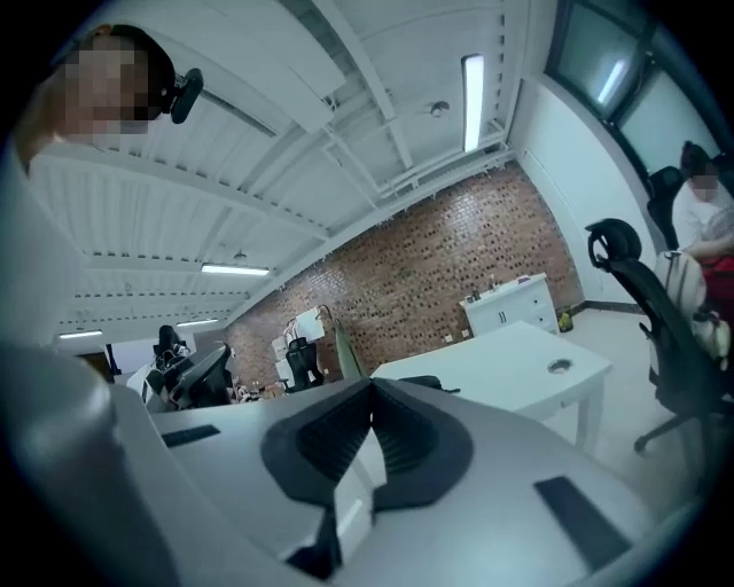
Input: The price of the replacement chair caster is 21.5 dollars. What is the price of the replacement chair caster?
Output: The replacement chair caster costs 21.5 dollars.
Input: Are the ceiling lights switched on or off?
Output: Switched on
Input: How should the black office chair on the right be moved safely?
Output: Hold it firmly by the backrest and roll it slowly, taking care to avoid the person seated nearby.
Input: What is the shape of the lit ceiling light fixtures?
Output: The lit ceiling fixtures are long, narrow rectangles.
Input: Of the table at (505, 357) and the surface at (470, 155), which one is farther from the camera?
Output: surface at (470, 155)
